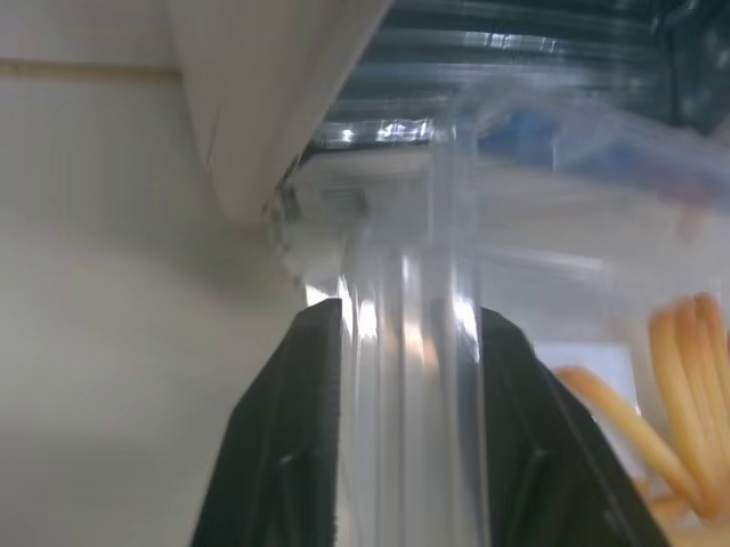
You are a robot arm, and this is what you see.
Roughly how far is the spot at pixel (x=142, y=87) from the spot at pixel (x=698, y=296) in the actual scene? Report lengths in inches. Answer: 8.6 in.
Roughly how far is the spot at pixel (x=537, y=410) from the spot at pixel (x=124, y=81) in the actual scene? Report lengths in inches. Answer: 6.5 in.
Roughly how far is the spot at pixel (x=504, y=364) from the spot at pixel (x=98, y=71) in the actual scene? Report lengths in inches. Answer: 6.4 in.
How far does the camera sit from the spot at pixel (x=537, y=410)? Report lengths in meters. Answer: 0.066 m.
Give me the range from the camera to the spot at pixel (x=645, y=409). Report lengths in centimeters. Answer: 16.3 cm.
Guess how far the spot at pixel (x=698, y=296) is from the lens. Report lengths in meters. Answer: 0.170 m.
